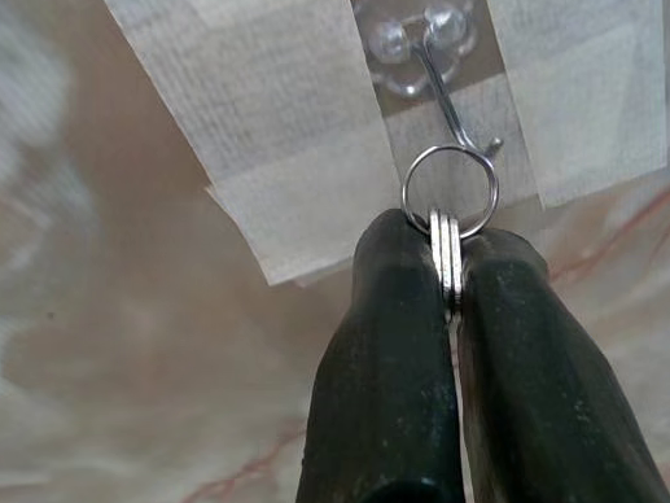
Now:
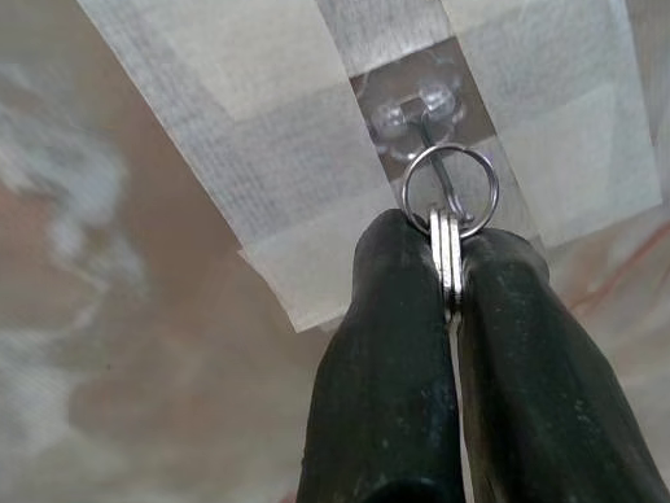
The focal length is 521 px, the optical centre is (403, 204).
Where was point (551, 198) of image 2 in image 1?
[555, 151]
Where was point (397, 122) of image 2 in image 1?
[398, 47]
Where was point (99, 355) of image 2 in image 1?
[38, 302]
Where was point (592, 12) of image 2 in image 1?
out of view
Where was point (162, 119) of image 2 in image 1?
[119, 18]
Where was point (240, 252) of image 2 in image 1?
[208, 189]
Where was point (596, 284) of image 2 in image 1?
[590, 250]
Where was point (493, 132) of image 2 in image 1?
[501, 70]
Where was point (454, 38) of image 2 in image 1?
out of view
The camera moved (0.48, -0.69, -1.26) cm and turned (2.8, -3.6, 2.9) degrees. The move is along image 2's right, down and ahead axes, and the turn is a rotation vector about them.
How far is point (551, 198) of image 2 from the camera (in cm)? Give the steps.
Match in image 1: (555, 151)
Lens distortion: small
With the camera's turn undone = (555, 151) rotated by (-2.8, 3.6, -2.9) degrees = (588, 167)
Disparity in x = 588 − 551 = 37 px
Pixels from centre = 588 − 403 = 185 px
Depth = (focal length × move right − pixels from centre × move ahead) ÷ disparity = (521 × 0.48 − 185 × (-1.26)) ÷ 37 = (250.08 − (-233.1)) ÷ 37 = 483.18 ÷ 37 = 13.1 cm
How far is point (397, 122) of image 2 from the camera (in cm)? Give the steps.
Match in image 1: (398, 47)
Lens distortion: small
With the camera's turn undone = (398, 47) rotated by (-2.8, 3.6, -2.9) degrees = (423, 74)
Disparity in y = 74 − 122 = -48 px
Pixels from centre = 74 − 204 = -130 px
Depth = (focal length × move down − pixels from centre × move ahead) ÷ disparity = (521 × (-0.69) − (-130) × (-1.26)) ÷ (-48) = (-359.49 − 163.8) ÷ (-48) = -523.29 ÷ (-48) = 10.9 cm
